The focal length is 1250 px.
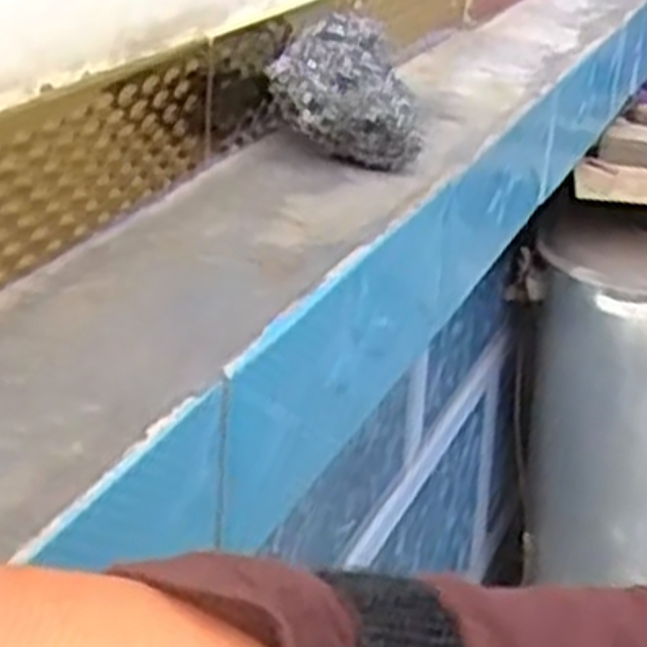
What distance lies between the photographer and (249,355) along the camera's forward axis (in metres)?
0.355

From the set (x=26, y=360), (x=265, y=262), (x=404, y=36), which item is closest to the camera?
(x=26, y=360)

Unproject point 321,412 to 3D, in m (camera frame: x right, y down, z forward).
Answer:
(-0.001, 0.029, 0.415)

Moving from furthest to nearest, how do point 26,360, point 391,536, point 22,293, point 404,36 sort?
1. point 391,536
2. point 404,36
3. point 22,293
4. point 26,360

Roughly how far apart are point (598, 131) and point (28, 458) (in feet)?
2.288

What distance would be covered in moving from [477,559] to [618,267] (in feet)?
0.921

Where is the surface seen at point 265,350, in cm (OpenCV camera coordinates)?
(-1.7, 0.8, 36.2)

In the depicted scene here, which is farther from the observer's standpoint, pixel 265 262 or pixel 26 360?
pixel 265 262

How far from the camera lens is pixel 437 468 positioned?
0.907m

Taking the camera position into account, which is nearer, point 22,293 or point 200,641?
point 200,641

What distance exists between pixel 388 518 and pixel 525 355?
22.0 centimetres

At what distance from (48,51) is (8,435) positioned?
0.137 meters

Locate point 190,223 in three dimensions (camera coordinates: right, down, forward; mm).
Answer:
(-47, -36, 439)

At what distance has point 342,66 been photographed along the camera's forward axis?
50.1 centimetres

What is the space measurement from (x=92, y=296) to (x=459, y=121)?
264 mm

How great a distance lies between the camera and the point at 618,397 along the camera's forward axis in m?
0.907

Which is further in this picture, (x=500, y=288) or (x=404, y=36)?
(x=500, y=288)

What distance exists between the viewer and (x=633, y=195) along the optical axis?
0.860m

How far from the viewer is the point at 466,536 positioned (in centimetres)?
99.0

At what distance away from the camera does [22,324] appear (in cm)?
35.6

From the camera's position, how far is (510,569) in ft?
3.661

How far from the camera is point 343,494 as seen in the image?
0.703 meters
